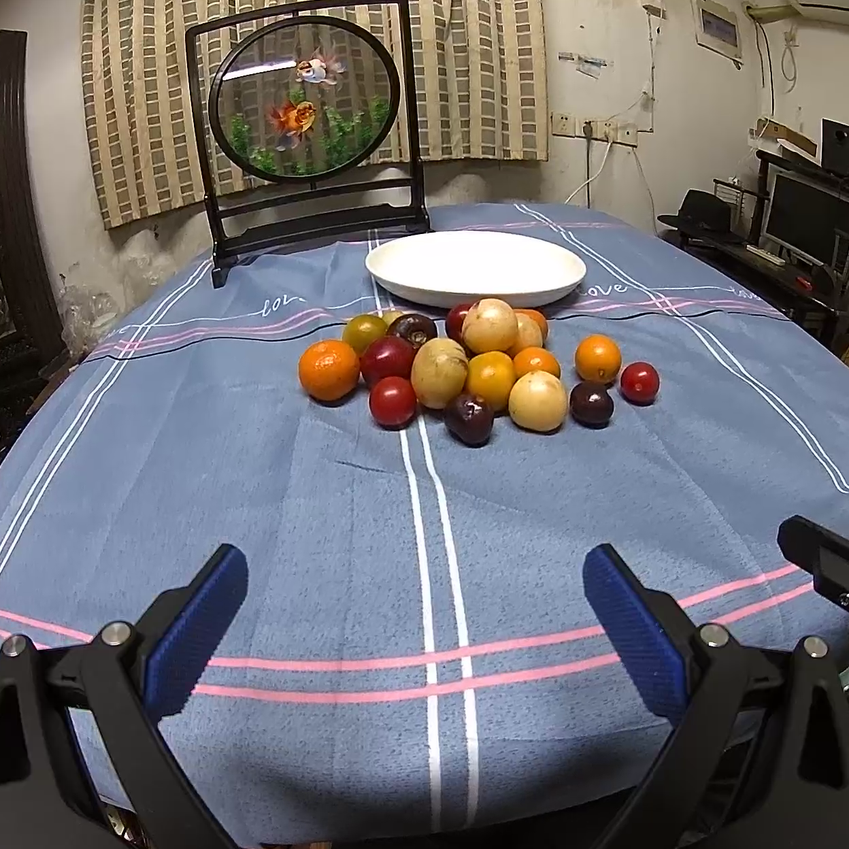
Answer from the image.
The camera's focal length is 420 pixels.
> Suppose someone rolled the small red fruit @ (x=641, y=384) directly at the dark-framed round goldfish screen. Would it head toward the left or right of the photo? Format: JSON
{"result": "left"}
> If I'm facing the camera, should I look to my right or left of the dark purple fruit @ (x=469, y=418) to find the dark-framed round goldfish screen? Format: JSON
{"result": "right"}
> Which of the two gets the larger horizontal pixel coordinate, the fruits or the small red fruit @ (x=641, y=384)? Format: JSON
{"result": "the small red fruit"}
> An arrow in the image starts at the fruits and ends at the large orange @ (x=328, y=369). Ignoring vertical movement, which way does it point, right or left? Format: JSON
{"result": "left"}
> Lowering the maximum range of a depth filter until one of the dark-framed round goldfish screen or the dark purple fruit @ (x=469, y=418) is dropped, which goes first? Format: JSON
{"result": "the dark-framed round goldfish screen"}
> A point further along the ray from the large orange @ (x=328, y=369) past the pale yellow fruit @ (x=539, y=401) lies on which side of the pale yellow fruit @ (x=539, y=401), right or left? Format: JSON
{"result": "right"}
